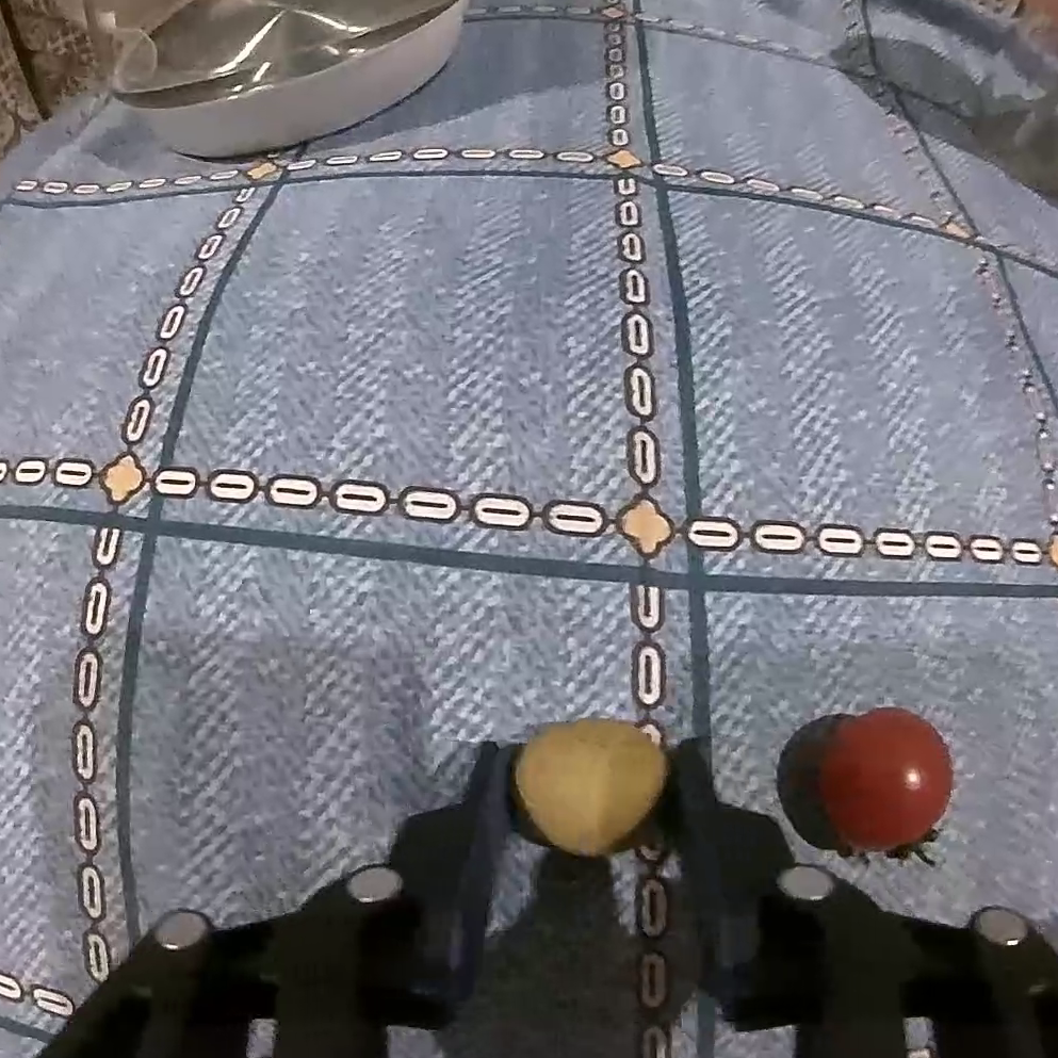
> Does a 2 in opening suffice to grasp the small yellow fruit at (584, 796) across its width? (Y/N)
Y
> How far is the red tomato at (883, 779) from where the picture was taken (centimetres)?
11.4 cm
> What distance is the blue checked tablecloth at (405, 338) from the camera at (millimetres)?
150 mm
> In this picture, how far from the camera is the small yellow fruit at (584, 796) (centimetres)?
11.0 cm
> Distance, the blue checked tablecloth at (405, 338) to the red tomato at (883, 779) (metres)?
0.147 m
